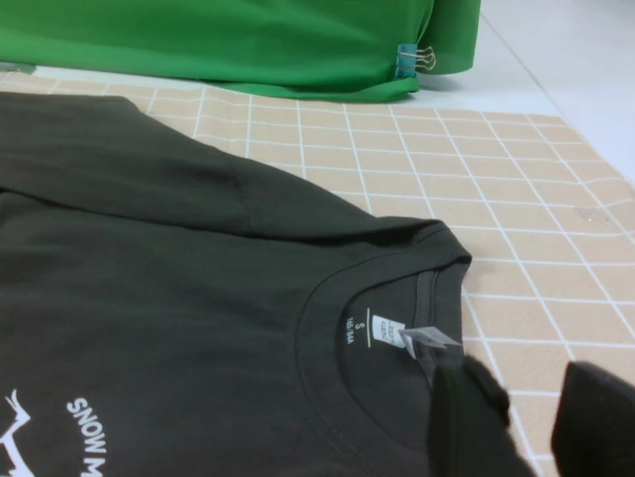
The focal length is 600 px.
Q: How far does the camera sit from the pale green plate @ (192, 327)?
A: I don't see the pale green plate anywhere in the frame.
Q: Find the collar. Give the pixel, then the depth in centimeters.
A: (443, 265), 39.4 cm
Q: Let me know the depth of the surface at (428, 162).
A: ~52.1 cm
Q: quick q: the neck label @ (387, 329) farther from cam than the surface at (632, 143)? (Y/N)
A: N
